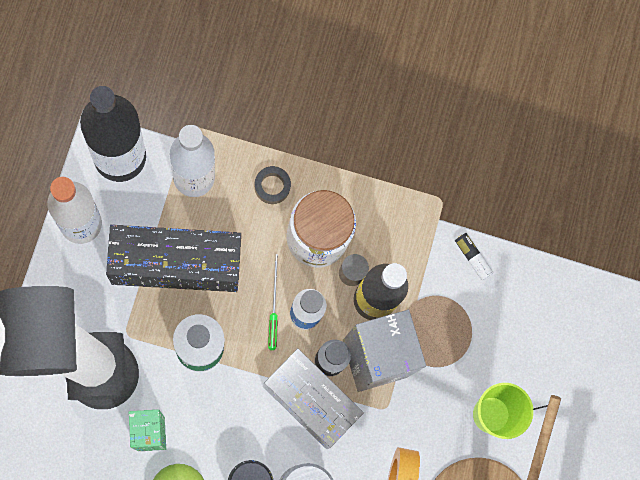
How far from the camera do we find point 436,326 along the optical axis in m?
1.946

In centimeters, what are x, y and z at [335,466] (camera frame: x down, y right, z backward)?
(31.6, 2.2, -190.6)

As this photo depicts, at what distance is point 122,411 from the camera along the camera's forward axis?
1.898 meters

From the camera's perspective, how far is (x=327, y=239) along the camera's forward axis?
5.988 ft

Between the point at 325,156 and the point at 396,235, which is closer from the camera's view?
the point at 396,235

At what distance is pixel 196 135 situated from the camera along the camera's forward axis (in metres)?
1.737

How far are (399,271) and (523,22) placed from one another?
3.853 feet

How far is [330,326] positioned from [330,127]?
820 mm

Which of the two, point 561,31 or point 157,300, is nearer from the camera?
point 157,300

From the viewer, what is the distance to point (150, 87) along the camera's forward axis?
2.672 metres

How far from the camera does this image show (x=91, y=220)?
6.024 ft

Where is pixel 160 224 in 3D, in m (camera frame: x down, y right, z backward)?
(-0.022, -0.227, -1.947)

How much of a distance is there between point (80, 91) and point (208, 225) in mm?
817

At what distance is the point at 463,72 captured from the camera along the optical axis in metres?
2.724

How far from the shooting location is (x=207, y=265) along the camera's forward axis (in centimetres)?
184.4

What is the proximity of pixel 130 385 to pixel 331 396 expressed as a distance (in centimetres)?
27.6

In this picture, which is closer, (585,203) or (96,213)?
(96,213)

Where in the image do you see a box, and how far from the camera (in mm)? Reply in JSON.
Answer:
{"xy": [312, 399], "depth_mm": 1849}
